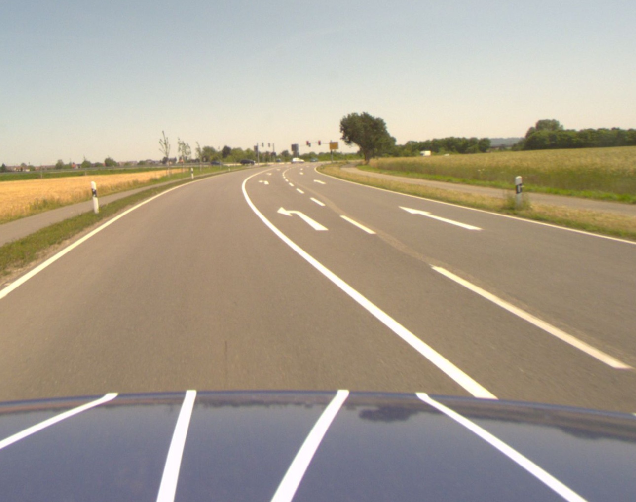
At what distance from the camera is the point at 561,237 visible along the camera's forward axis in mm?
10906

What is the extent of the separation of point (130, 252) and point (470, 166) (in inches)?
1096

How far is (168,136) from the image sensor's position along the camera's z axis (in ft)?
186

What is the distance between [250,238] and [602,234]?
7.12 m

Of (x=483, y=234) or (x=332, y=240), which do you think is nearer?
(x=332, y=240)

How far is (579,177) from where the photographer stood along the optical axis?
2236cm

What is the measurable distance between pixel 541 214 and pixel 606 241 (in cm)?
354

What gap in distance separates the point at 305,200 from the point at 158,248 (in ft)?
35.0

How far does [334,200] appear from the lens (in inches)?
727

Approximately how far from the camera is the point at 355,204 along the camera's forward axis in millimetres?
17275

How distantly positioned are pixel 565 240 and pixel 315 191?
14.5 m

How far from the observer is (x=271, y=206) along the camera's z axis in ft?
52.5

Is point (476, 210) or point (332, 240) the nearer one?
point (332, 240)

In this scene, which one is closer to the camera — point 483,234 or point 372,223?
point 483,234

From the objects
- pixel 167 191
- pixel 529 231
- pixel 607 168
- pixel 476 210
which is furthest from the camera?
pixel 167 191

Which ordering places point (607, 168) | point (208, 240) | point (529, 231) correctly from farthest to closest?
point (607, 168) > point (529, 231) > point (208, 240)

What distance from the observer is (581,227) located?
1187cm

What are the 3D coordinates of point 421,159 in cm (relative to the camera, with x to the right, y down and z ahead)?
(827, -800, 4185)

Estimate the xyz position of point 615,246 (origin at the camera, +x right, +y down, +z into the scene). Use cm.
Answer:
(506, -23, 1005)

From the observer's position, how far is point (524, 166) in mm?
26330

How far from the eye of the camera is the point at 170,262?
726cm

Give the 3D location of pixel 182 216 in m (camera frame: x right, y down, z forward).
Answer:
(-4.14, -0.95, 13.17)

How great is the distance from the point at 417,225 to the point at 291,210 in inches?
167
